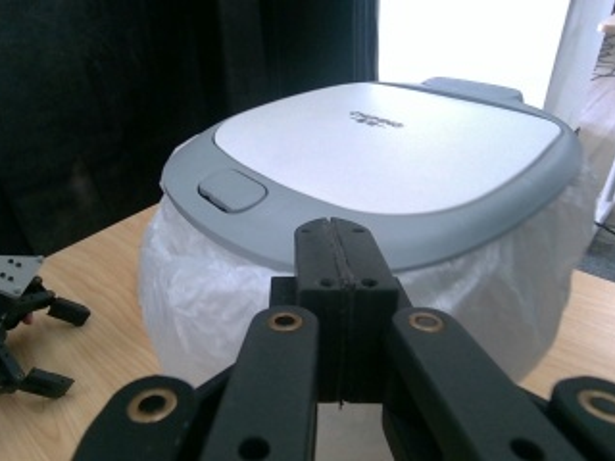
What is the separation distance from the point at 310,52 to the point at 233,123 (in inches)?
61.59

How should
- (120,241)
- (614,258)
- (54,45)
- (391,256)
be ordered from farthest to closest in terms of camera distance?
(614,258)
(54,45)
(120,241)
(391,256)

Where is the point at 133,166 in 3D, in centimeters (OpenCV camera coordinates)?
(-59.7, -22.1, 141.1)

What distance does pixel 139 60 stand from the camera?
129.1cm

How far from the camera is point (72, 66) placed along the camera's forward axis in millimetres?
1155

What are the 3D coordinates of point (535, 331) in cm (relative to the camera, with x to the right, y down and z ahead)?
(10.0, 4.4, 18.6)

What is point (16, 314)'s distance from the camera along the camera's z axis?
16.40 inches

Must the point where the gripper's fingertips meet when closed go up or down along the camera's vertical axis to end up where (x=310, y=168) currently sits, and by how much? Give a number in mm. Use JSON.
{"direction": "up", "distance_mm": 36}

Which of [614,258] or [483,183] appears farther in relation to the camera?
[614,258]

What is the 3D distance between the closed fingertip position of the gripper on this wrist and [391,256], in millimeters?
43

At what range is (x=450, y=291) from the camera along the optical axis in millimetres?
151

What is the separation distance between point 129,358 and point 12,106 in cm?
101.8

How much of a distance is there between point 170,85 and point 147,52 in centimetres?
13.0

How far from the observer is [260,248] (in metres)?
0.154

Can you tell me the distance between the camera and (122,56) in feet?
4.086

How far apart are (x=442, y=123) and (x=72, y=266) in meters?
0.539

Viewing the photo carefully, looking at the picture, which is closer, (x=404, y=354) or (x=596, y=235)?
(x=404, y=354)

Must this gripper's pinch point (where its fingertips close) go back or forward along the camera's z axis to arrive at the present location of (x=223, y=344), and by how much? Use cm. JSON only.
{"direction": "forward", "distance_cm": 3.5}

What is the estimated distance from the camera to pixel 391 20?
173.9 cm

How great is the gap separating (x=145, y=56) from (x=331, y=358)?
144.4 centimetres

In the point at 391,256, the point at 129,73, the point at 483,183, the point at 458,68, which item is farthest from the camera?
the point at 458,68

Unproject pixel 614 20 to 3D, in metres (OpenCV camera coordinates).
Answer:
(0.838, -0.576, 1.164)

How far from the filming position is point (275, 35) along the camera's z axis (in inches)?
66.24

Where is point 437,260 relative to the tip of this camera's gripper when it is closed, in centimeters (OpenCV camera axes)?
(4.1, 0.4, 3.7)

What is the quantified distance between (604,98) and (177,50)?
268.8 cm

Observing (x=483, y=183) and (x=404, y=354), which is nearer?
(x=404, y=354)

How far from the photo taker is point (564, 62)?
1569mm
